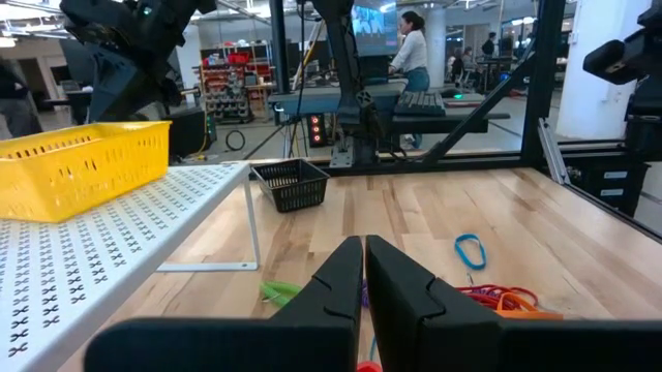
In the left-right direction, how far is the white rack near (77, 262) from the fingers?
left 17.0 centimeters
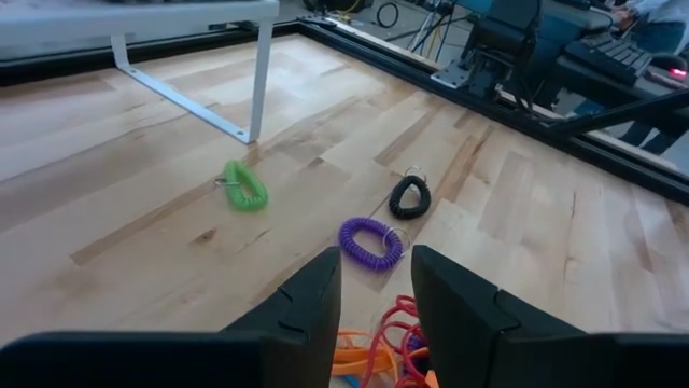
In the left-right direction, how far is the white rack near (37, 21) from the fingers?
left 15.4 centimeters
